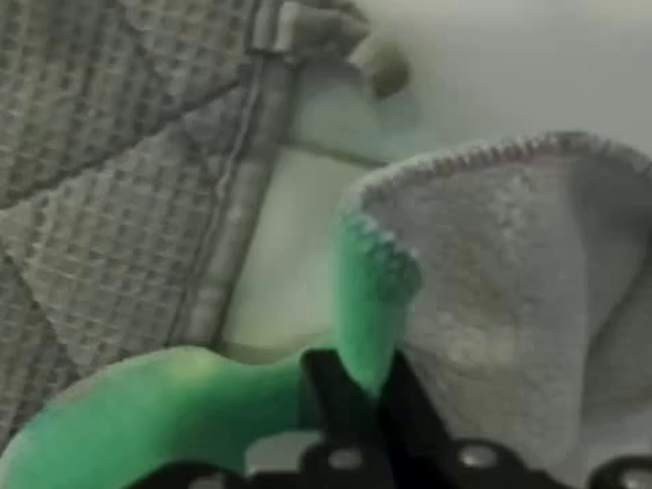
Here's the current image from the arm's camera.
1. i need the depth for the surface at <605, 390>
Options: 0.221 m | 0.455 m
0.221 m
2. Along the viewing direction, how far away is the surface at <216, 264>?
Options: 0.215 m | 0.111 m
0.215 m
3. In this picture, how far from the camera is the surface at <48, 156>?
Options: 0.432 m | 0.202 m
0.202 m
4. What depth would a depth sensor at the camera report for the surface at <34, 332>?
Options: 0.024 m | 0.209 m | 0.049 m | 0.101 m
0.209 m
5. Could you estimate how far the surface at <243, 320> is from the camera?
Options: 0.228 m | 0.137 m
0.228 m
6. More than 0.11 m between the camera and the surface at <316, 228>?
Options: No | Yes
Yes
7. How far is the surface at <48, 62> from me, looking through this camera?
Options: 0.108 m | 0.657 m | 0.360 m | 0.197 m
0.197 m
